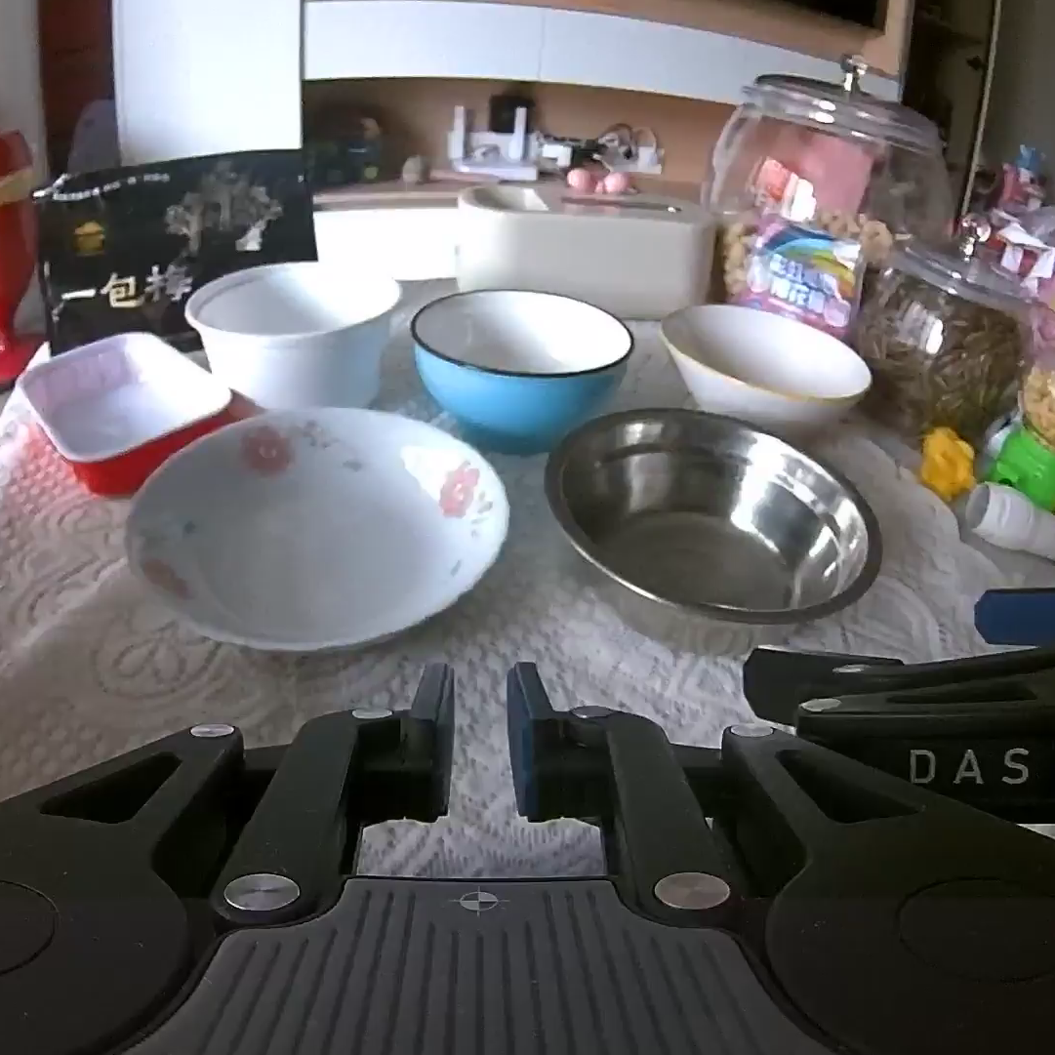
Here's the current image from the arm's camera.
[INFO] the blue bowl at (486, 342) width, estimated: 122mm
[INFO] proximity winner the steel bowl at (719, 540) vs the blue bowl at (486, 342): the steel bowl
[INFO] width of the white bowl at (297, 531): 184mm
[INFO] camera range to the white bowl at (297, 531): 386mm
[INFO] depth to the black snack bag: 509mm
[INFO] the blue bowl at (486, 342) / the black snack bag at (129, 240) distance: 300mm
